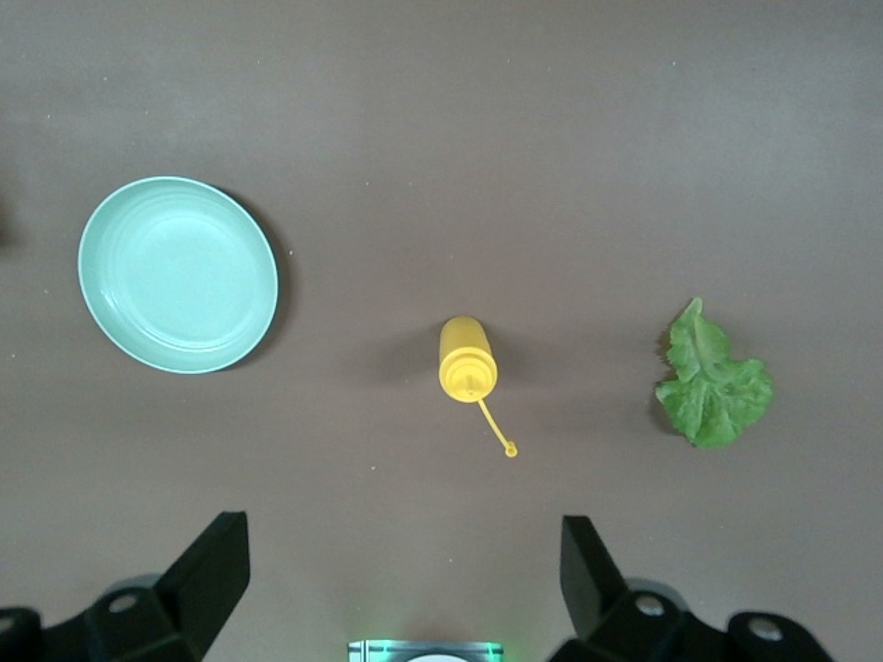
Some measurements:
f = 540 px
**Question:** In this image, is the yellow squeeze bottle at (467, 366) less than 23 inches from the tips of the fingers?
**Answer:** Yes

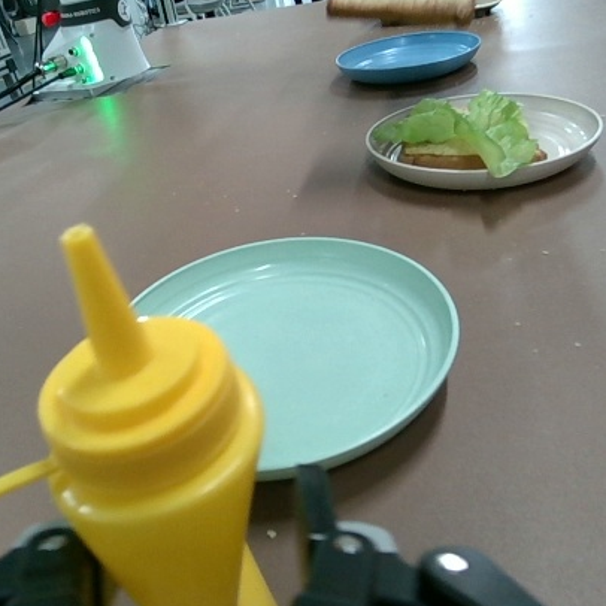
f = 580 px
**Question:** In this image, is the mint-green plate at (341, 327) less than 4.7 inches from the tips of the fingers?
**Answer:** No

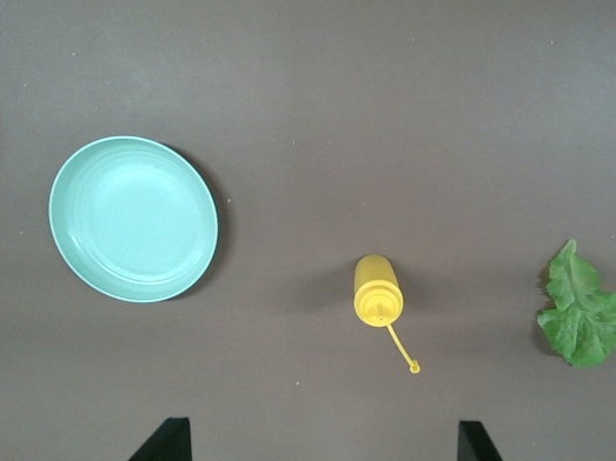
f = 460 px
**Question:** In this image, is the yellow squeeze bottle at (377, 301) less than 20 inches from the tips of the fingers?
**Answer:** Yes

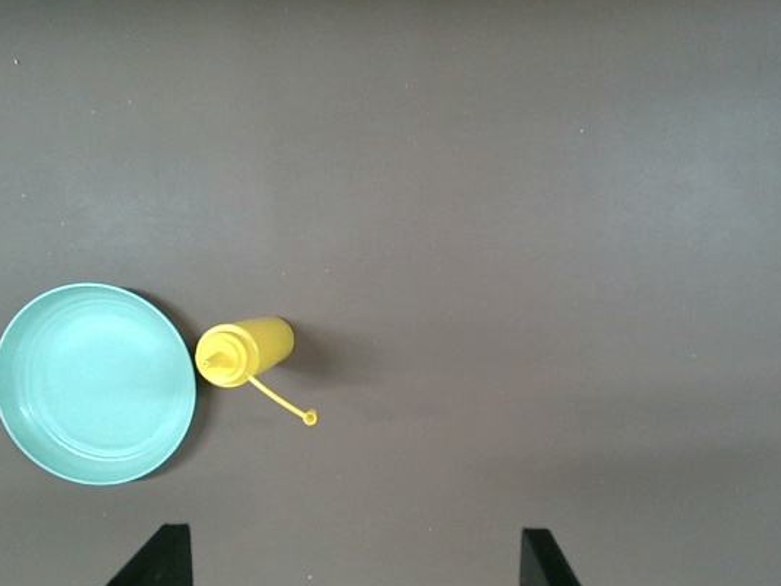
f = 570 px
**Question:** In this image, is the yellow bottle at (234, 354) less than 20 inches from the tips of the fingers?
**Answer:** Yes

